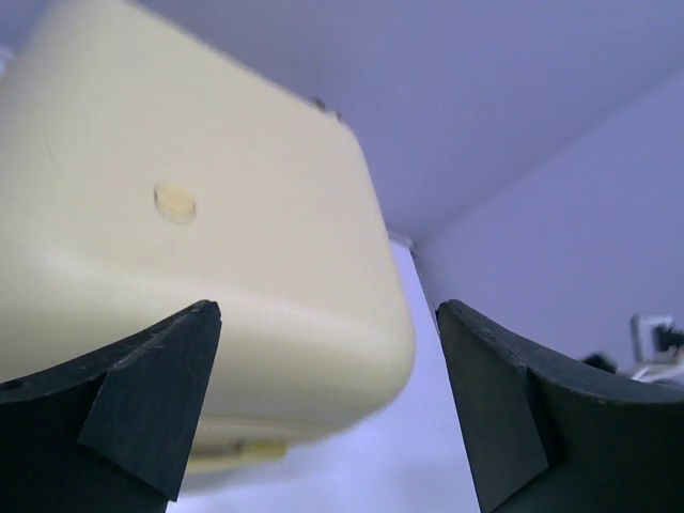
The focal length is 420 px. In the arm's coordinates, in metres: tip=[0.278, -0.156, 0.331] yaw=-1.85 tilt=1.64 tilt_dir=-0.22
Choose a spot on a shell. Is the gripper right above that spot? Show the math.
Shell: pixel (192, 214)
Going straight down, the gripper lands at: (190, 395)
Error right in the picture ≈ -0.029 m
Error up in the picture ≈ 0.115 m
Picture right, in the arm's axes = (cos(yaw), sin(yaw)) = (cos(-1.85), sin(-1.85)) = (-0.276, -0.961)
Picture up, in the arm's axes = (-sin(yaw), cos(yaw)) = (0.961, -0.276)
Move = error right · picture right + error up · picture up = -0.029 · (-0.276, -0.961) + 0.115 · (0.961, -0.276) = (0.119, -0.004) m
Target = tip + move = (0.278, -0.156) + (0.119, -0.004) = (0.397, -0.160) m
Length of the move = √(0.119² + (-0.004)²) = 0.119 m
Lined up (within 0.02 m)? 0.119 ≥ 0.02, so no
